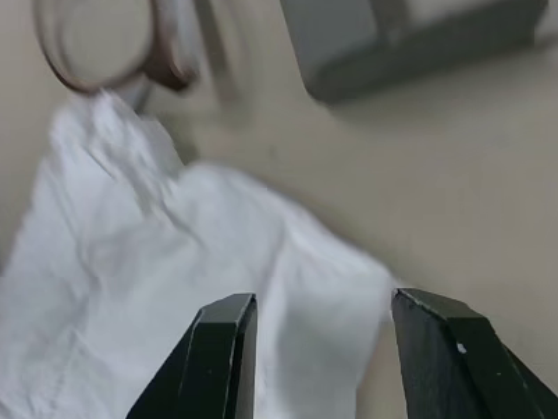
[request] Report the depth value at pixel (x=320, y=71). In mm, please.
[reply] ~125 millimeters.
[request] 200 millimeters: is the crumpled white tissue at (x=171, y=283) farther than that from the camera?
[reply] No.
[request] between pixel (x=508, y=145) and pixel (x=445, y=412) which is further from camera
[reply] Pixel (x=508, y=145).
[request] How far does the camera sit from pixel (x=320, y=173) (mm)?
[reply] ~138 millimeters.
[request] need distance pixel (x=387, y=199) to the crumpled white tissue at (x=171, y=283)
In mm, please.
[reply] ~57 millimeters.
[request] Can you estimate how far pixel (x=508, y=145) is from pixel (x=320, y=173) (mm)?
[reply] ~44 millimeters.
